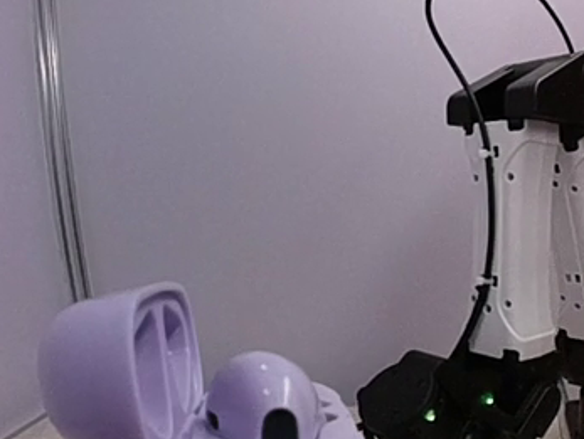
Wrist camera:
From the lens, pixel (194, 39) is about 85 centimeters away.
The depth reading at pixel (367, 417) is 41 centimeters.
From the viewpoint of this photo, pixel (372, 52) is 78 centimeters away.
